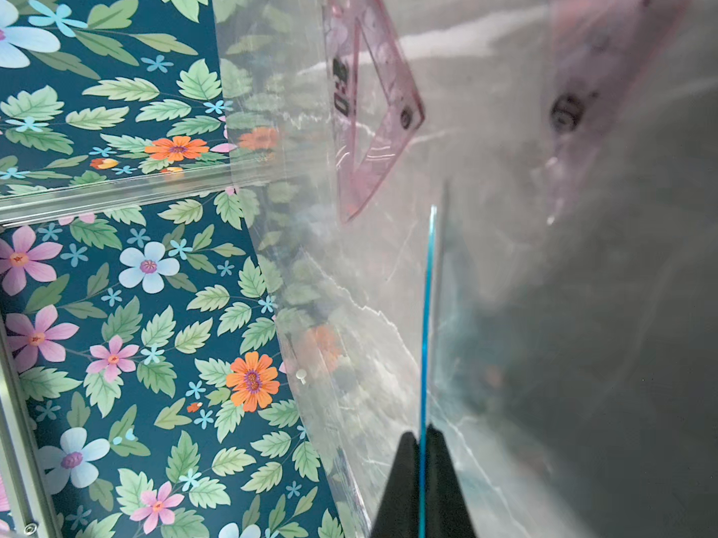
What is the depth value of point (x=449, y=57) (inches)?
approx. 3 inches
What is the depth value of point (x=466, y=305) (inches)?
approx. 4 inches
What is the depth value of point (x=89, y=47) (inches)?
approx. 15 inches
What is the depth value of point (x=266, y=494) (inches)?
approx. 28 inches
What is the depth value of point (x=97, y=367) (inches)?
approx. 26 inches
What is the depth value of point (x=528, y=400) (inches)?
approx. 3 inches
